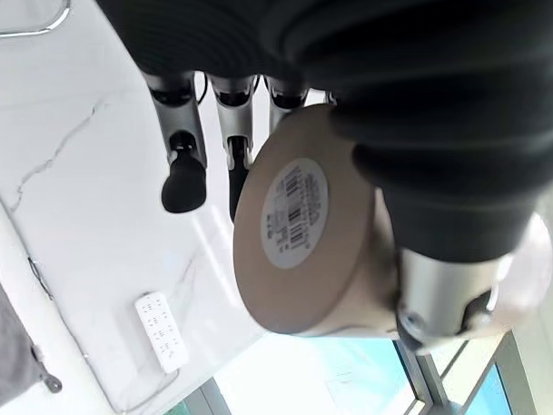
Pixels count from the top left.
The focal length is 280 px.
### how far is point (101,324) from point (182,222) in real life
a) 21.6cm
b) 14.4cm
c) 32.5cm
c

### Does the camera see point (182,222) at a greater distance than point (248,221)?
a) Yes
b) No
a

### Depth check: which is nearer the camera, point (81,380) or point (105,4)?
a) point (81,380)
b) point (105,4)
b

### From point (248,221), how far is point (168,395)?
a) 167.5cm
b) 85.5cm
b

